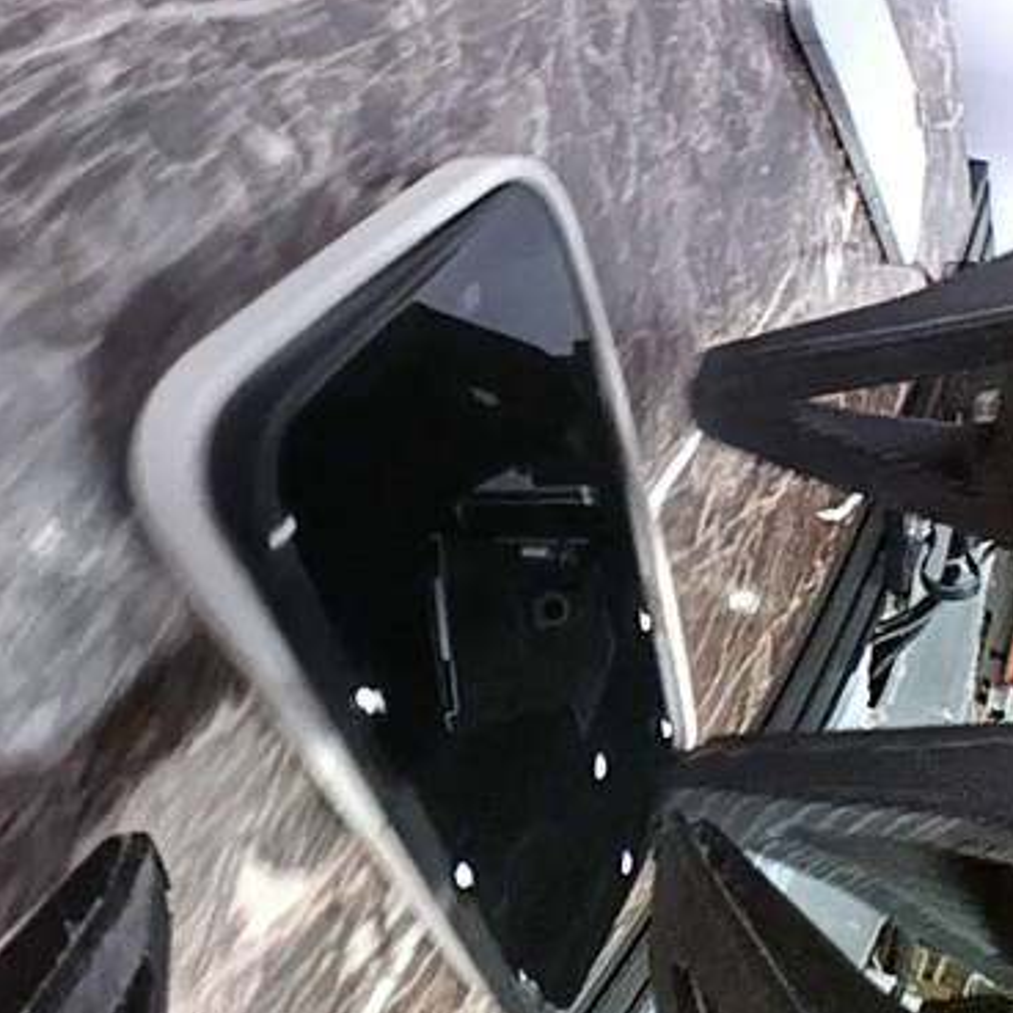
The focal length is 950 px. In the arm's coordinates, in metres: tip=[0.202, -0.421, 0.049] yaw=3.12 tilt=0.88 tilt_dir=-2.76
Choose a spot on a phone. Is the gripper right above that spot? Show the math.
Phone: pixel (838, 9)
Where the gripper would land: (226, 778)
Gap right in the image ≈ 0.216 m
Gap up in the image ≈ 0.143 m
Image right, in the arm's axes = (cos(yaw), sin(yaw)) = (cos(3.12), sin(3.12)) = (-1.000, 0.022)
Image up, in the arm's axes = (-sin(yaw), cos(yaw)) = (-0.022, -1.000)
Move = gap right × image right + gap up × image up = 0.216 × (-1.000, 0.022) + 0.143 × (-0.022, -1.000) = (-0.219, -0.138) m
New position = tip + move = (0.202, -0.421) + (-0.219, -0.138) = (-0.017, -0.559) m
Distance to move = √((-0.219)² + (-0.138)²) = 0.259 m
Lined up (within 0.02 m)? 0.259 ≥ 0.02, so no
